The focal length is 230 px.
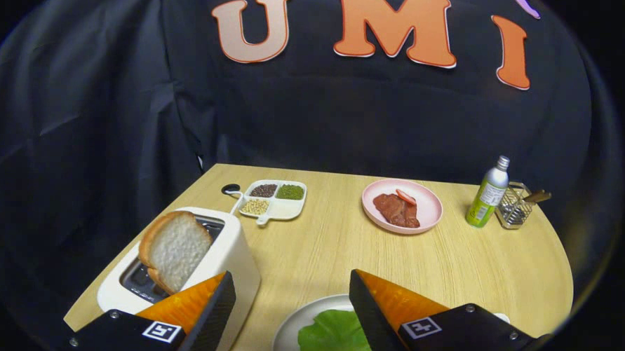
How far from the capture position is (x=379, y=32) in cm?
50.8

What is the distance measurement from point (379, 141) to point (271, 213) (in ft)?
1.423

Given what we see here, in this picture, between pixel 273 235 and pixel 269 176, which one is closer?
pixel 273 235

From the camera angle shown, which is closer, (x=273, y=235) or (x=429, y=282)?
(x=429, y=282)

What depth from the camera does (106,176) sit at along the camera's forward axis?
60.4 centimetres

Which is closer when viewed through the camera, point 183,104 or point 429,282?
point 429,282

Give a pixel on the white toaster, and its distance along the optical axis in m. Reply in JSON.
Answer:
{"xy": [236, 264], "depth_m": 0.235}

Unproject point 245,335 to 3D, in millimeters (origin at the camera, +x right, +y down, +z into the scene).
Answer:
(-88, 262, 239)

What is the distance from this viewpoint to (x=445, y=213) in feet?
1.617

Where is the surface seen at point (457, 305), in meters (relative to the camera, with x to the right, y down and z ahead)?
(0.251, 0.242, 0.263)

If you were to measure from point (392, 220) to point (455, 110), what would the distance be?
0.441 meters

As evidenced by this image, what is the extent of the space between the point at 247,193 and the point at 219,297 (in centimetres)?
47.3

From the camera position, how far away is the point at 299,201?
528mm

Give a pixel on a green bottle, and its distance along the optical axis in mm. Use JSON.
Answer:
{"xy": [487, 194], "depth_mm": 391}

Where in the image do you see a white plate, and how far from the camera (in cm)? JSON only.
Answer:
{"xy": [285, 341], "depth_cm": 22.2}

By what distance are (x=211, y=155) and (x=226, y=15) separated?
2.296 feet

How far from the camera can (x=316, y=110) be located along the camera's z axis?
2.357 ft

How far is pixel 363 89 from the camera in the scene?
0.632 metres

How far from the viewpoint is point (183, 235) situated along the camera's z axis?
0.610 feet

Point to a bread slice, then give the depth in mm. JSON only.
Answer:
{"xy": [175, 250], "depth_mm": 168}

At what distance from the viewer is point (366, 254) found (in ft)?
1.315
